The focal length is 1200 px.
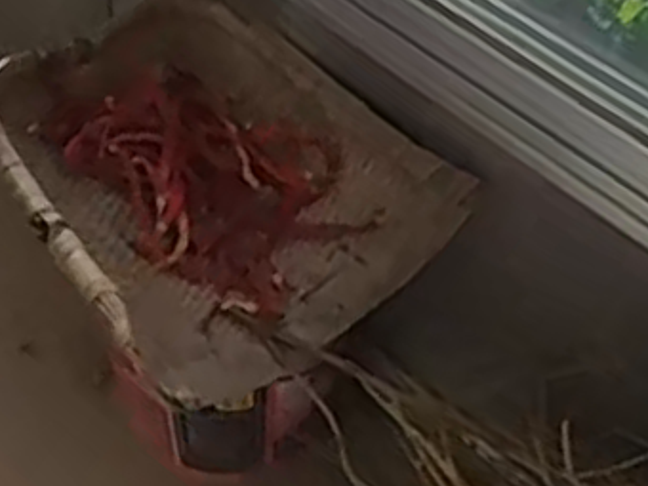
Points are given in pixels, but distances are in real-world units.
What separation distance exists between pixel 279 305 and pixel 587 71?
0.363 meters

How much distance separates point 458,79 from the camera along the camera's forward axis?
1.107 metres

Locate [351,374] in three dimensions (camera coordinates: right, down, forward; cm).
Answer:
(2.4, 12.0, 111.6)

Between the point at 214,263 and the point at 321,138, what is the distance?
184 mm

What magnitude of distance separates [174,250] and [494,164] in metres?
0.329

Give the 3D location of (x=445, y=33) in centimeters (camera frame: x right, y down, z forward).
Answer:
(10.9, -19.2, 110.3)

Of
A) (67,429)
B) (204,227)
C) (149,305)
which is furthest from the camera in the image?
(67,429)

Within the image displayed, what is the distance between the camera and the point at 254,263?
119.8 centimetres

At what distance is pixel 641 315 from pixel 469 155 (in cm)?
25.5

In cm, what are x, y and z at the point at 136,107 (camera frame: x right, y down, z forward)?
(-20.6, -14.8, 129.3)

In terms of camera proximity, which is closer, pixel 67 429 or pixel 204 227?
pixel 204 227

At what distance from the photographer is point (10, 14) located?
77.11 inches

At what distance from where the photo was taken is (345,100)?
4.240 ft

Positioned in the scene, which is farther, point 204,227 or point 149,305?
point 204,227

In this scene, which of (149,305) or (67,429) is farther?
(67,429)

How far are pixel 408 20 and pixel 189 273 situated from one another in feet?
1.095

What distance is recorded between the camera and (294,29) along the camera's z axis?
133.4cm

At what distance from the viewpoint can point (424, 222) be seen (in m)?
1.230

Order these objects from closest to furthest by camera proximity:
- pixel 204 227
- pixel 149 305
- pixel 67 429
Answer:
pixel 149 305 → pixel 204 227 → pixel 67 429

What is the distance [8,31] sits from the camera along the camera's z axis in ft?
6.581

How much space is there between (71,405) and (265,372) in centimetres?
47.1

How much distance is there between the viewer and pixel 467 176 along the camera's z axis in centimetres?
121.3

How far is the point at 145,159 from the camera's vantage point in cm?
125.9
